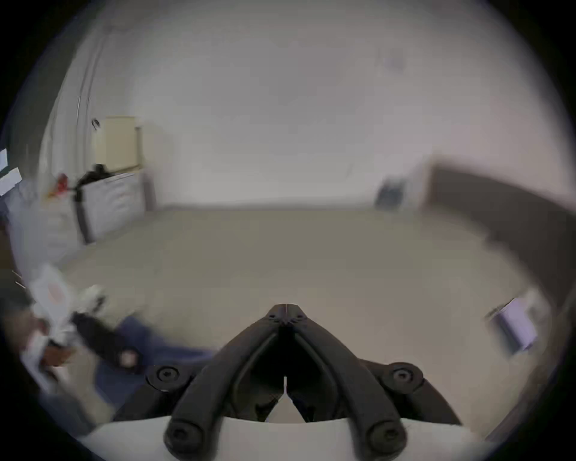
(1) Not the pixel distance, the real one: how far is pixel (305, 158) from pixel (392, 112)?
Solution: 36.0 centimetres
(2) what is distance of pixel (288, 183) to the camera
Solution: 54.6 centimetres
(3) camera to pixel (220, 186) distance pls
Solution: 53.7 centimetres
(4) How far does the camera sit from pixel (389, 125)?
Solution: 44.3 centimetres
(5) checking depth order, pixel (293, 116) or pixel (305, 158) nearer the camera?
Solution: pixel (293, 116)
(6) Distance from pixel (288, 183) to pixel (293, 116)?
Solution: 21.7 centimetres
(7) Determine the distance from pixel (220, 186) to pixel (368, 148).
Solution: 51.6 centimetres
